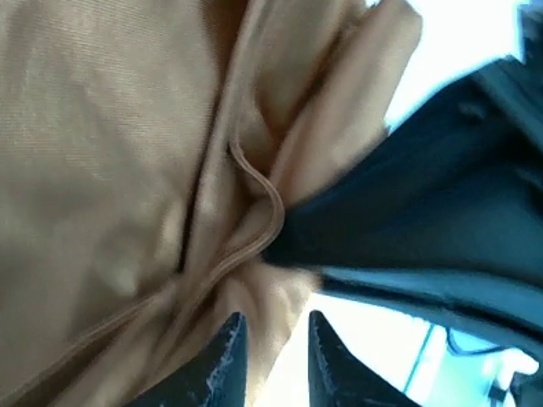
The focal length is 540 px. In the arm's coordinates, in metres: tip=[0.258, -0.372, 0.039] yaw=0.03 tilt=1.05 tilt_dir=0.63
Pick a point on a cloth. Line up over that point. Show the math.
Cloth: pixel (84, 107)
Going straight down, the gripper lands at: (205, 294)
Gap right in the picture: about -0.030 m
Gap up in the picture: about 0.057 m
Picture right, in the arm's axes = (cos(yaw), sin(yaw)) = (cos(0.03), sin(0.03)) = (1.000, 0.030)
Picture up, in the arm's axes = (-sin(yaw), cos(yaw)) = (-0.030, 1.000)
Move = gap right * picture right + gap up * picture up = -0.030 * (1.000, 0.030) + 0.057 * (-0.030, 1.000) = (-0.032, 0.056) m
Goal = tip + move = (0.258, -0.372) + (-0.032, 0.056) = (0.226, -0.316) m
Distance to move = sqrt((-0.032)^2 + 0.056^2) = 0.064 m
Lined up before the move (within 0.02 m)? 0.064 >= 0.02, so no
